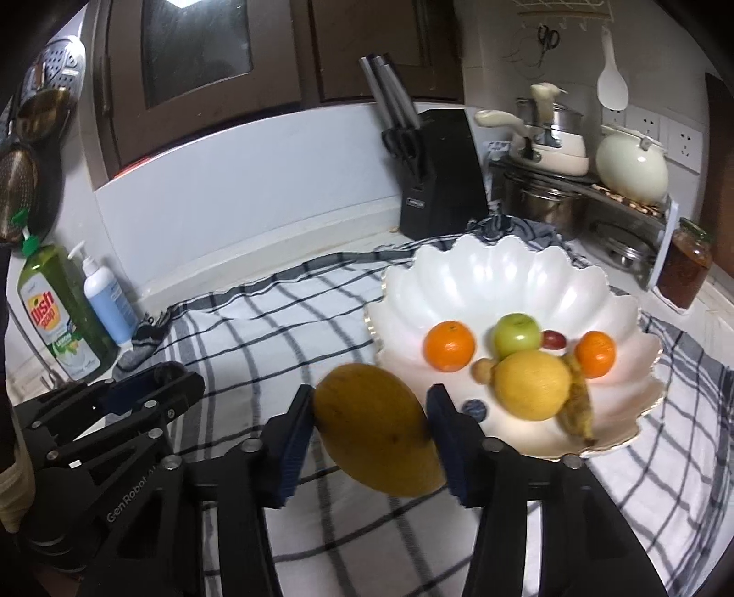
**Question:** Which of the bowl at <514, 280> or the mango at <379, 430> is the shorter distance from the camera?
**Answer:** the mango

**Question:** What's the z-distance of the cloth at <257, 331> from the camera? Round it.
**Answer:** approximately 0.33 m

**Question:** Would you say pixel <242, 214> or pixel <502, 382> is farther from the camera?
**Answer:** pixel <242, 214>

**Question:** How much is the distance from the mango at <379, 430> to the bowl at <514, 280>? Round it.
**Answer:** approximately 0.29 m

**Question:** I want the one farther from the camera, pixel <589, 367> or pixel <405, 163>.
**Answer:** pixel <405, 163>

